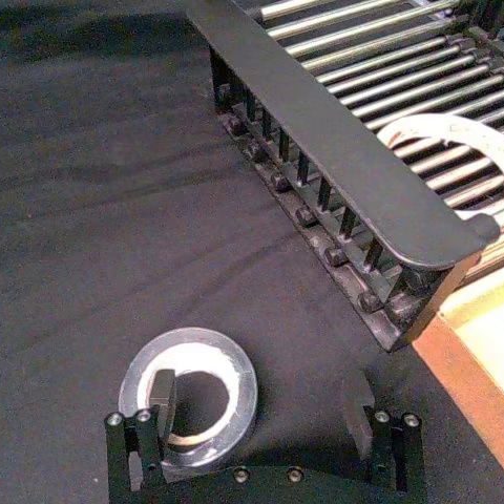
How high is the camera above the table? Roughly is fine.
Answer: 20 centimetres
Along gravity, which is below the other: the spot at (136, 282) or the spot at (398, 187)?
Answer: The spot at (136, 282)
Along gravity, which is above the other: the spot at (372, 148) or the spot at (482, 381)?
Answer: The spot at (372, 148)
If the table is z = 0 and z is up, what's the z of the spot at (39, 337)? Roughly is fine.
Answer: 0 centimetres
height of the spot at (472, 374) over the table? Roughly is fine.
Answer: 3 centimetres
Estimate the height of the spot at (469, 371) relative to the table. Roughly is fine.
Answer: 3 centimetres
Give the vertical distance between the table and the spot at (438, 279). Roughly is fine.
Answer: 7 centimetres
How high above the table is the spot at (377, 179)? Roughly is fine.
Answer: 9 centimetres
